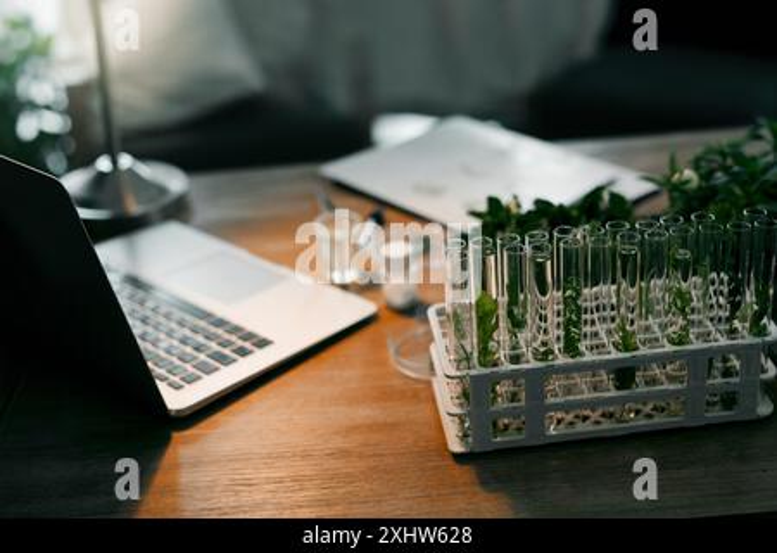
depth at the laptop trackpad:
153 centimetres
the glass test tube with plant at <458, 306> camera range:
130 centimetres
